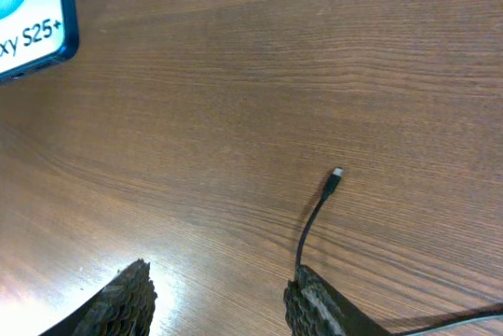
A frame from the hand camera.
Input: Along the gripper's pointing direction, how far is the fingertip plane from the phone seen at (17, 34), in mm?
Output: 86 mm
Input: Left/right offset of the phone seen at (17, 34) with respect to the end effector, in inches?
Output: left 3.9 in
